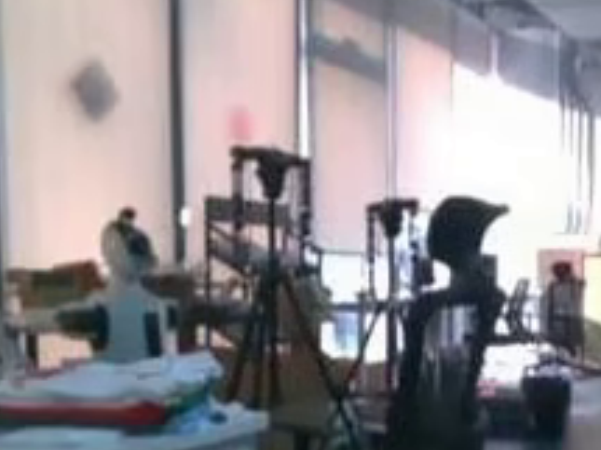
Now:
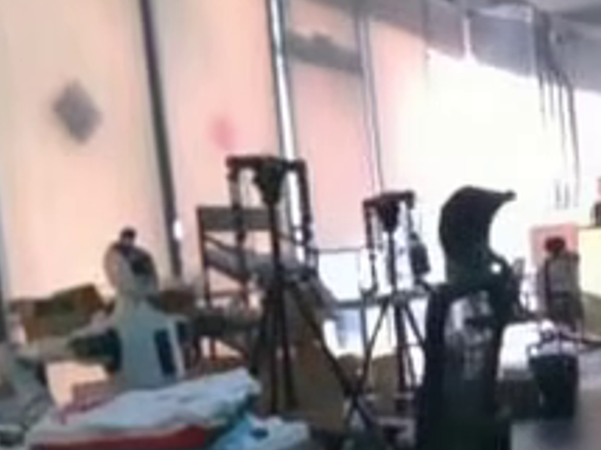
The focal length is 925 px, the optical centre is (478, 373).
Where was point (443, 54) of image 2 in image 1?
[468, 70]
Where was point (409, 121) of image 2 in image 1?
[428, 133]
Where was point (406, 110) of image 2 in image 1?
[427, 121]
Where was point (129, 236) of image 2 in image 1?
[129, 215]
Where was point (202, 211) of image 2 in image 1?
[210, 201]
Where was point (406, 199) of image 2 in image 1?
[410, 207]
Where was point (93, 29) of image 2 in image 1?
[120, 10]
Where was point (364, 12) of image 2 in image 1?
[394, 21]
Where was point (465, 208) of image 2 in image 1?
[457, 217]
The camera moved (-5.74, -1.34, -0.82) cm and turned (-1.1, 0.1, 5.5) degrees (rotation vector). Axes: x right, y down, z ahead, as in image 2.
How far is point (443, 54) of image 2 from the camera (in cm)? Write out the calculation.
In image 1: (468, 70)
Lens distortion: small
With the camera's turn undone = (468, 70) rotated by (1.1, -0.1, -5.5) degrees = (436, 53)
Disparity in x = 436 - 443 = -7 px, too small to triangulate
Depth: about 728.8 cm
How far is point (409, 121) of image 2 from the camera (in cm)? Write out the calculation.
In image 1: (428, 133)
Lens distortion: small
With the camera's turn undone = (428, 133) rotated by (1.1, -0.1, -5.5) degrees = (402, 120)
Disparity in x = 402 - 409 = -7 px, too small to triangulate
Depth: about 697.9 cm
